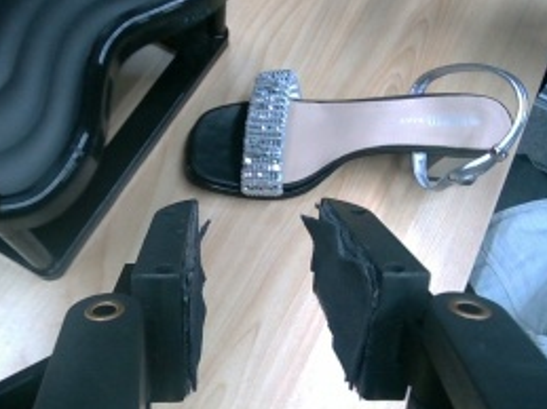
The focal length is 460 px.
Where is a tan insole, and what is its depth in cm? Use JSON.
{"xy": [444, 123], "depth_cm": 33.5}
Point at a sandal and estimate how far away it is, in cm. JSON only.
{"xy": [271, 144], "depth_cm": 33.1}
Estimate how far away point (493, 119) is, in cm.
33.2
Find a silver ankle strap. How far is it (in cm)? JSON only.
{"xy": [436, 180], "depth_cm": 35.2}
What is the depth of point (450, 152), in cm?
32.9
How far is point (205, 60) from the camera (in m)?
0.397
